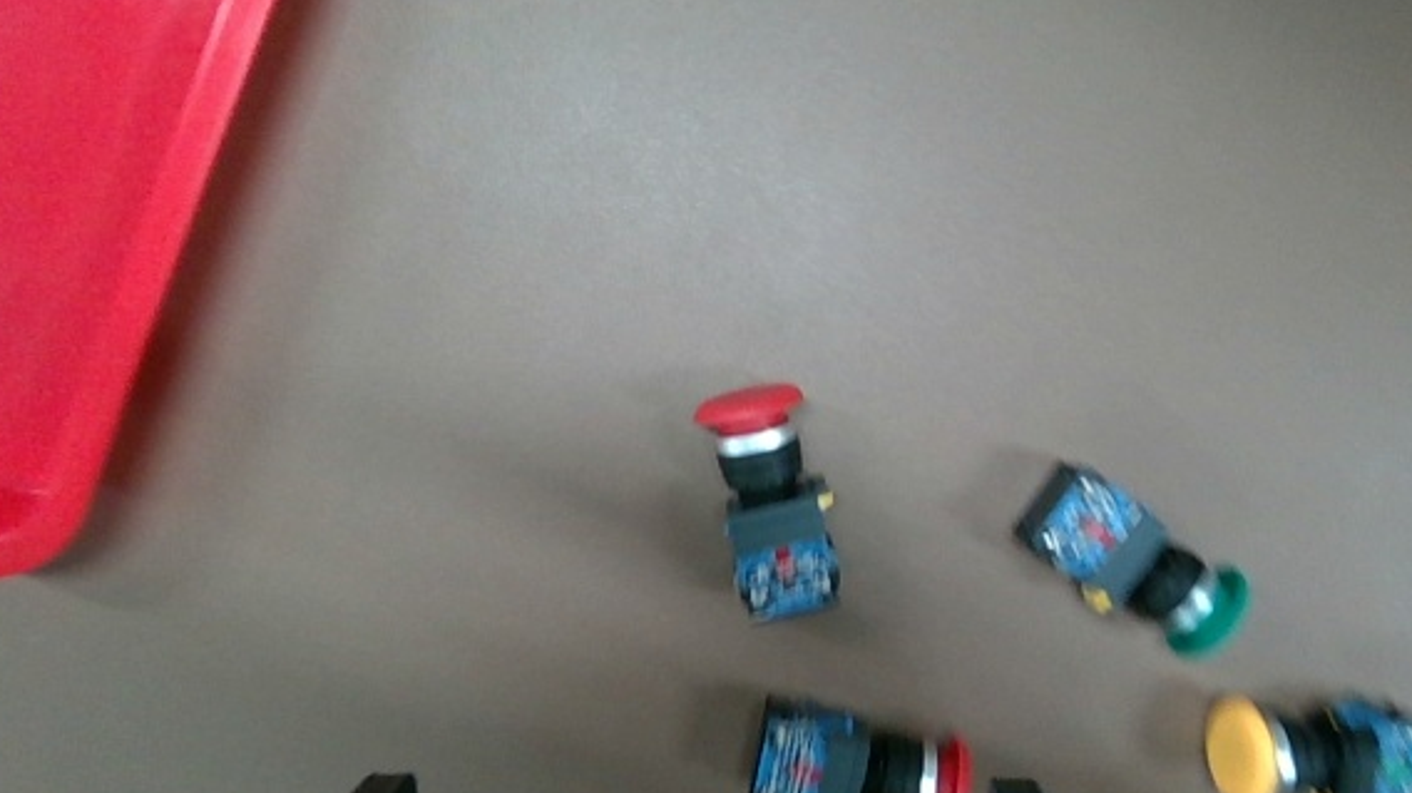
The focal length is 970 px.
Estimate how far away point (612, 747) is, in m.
0.368
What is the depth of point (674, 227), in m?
0.344
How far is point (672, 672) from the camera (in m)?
0.365
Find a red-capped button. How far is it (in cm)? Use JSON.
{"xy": [744, 411], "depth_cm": 32.2}
